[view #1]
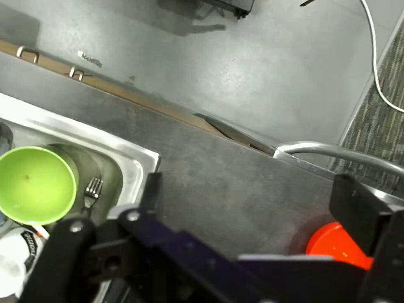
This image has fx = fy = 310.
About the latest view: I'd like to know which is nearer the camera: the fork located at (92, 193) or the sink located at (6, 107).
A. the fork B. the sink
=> B
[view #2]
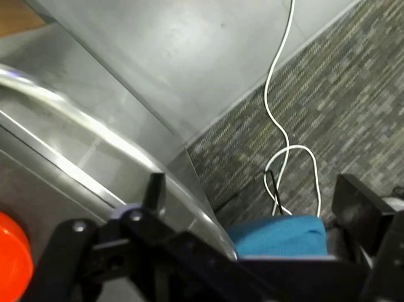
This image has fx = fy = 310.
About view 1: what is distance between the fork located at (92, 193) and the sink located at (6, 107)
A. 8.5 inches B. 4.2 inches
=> A
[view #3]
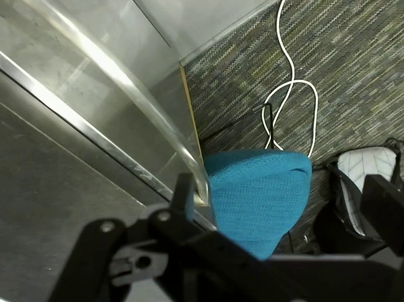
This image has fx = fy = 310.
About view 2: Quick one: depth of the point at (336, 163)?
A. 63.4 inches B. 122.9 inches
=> A
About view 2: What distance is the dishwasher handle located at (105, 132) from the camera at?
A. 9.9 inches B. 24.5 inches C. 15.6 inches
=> C
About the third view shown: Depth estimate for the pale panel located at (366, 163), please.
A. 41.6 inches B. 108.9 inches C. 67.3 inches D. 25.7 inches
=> C
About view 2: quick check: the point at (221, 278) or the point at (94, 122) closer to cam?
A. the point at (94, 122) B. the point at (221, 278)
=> B
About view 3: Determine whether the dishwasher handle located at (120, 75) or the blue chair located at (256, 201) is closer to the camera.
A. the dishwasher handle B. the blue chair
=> A
